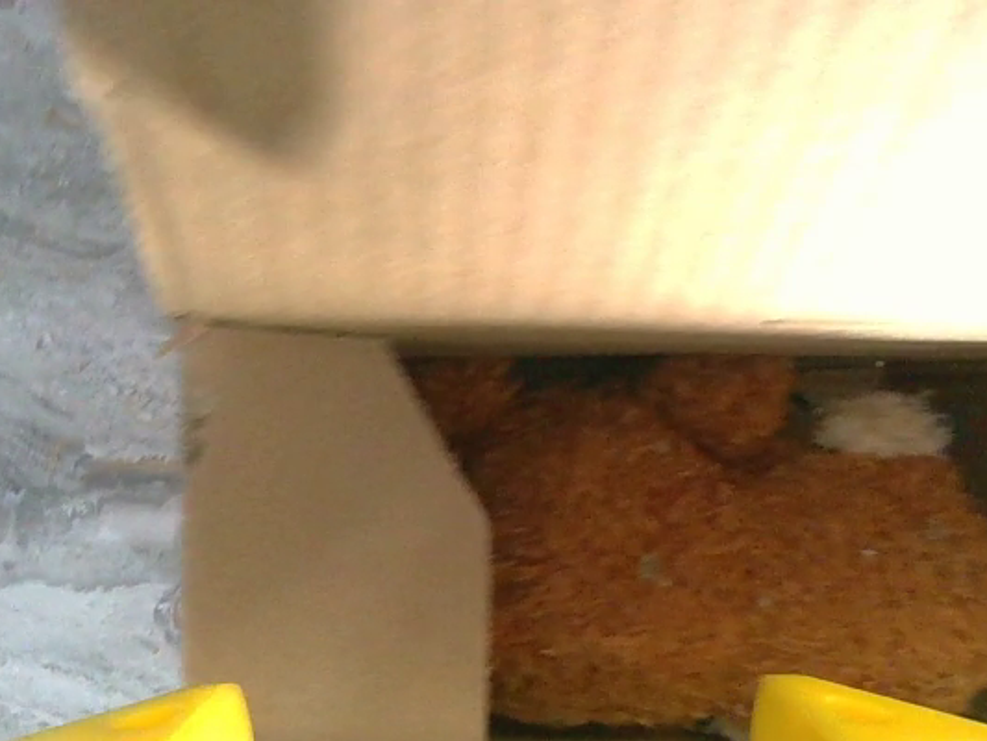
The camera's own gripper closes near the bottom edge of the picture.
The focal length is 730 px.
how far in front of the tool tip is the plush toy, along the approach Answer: Roughly 0.091 m.
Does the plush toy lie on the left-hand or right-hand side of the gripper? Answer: Easy: right.
